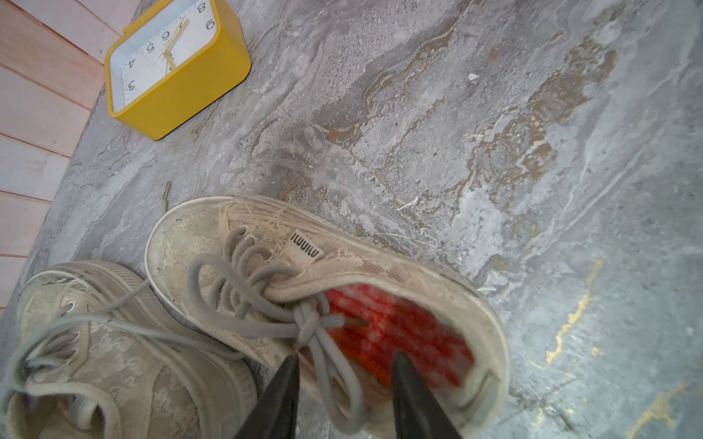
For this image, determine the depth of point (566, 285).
Maybe 14.0 centimeters.

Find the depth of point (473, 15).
Point (473, 15) sits about 18.7 centimeters away.

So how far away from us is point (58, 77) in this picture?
31.8 centimeters or so.

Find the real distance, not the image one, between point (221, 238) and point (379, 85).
I get 16.3 centimeters.

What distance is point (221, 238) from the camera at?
It's roughly 16.1 centimeters from the lens.

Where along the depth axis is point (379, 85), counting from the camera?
20.0 centimeters or so.

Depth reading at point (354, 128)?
Maybe 20.0 centimeters.

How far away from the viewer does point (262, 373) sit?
Maybe 18.8 centimeters.

